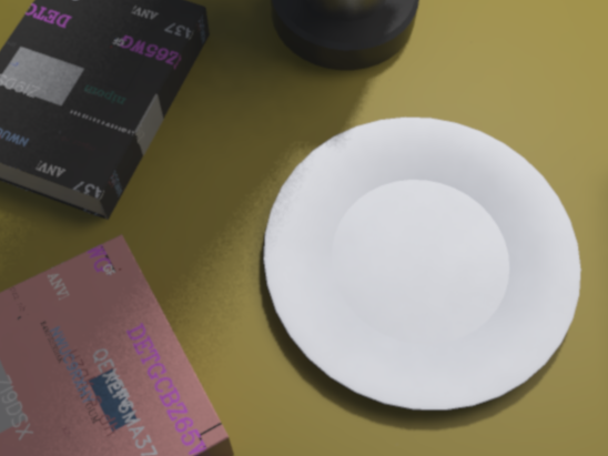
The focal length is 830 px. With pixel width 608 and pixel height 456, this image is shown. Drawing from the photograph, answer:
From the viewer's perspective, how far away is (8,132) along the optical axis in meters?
0.619

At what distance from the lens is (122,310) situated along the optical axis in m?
0.535

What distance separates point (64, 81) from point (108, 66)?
0.114 feet

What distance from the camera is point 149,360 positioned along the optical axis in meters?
0.522

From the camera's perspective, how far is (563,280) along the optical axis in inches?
23.64

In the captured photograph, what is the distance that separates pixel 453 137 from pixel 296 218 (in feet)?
0.468

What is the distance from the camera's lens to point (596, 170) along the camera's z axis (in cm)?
65.8

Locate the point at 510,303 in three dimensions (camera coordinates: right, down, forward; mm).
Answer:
(151, 55, 601)

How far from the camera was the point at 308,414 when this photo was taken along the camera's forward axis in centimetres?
57.0

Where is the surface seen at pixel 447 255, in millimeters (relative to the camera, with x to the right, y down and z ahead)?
(108, 21, 619)

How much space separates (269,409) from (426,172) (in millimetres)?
221

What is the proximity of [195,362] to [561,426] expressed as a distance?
259 millimetres

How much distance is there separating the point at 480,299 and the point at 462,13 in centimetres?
26.8

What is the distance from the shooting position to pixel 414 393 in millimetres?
563

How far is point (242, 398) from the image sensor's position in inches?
22.59

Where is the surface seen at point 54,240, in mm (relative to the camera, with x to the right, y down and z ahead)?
(-185, 9, 622)

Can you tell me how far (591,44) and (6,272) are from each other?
51.5 centimetres

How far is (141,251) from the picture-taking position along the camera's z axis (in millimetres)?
620
